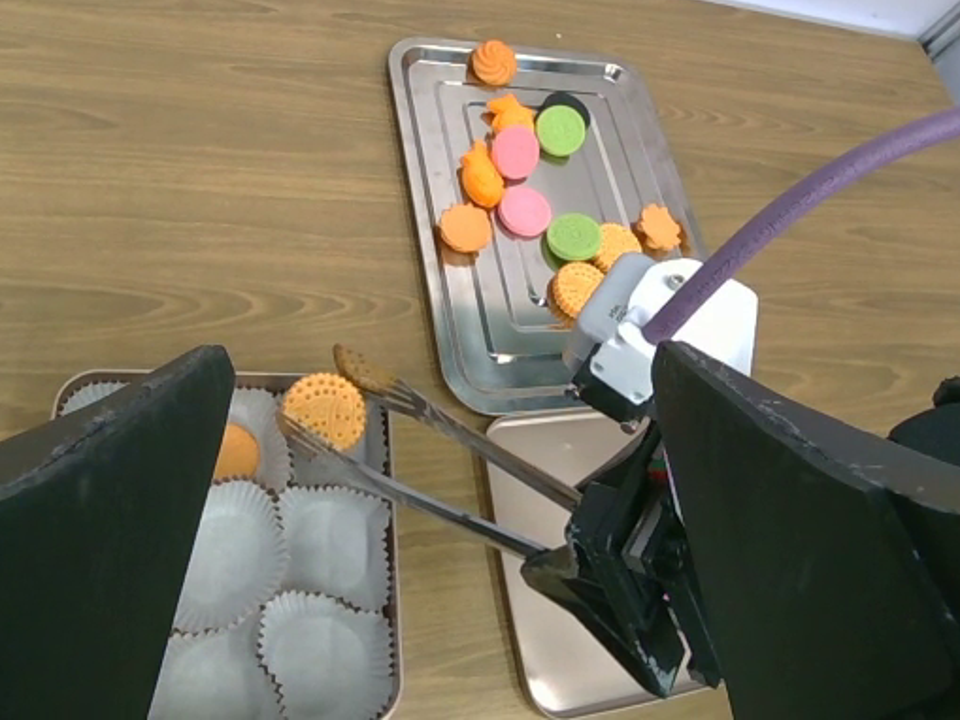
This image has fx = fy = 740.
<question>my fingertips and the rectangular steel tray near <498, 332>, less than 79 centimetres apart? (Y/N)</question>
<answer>Y</answer>
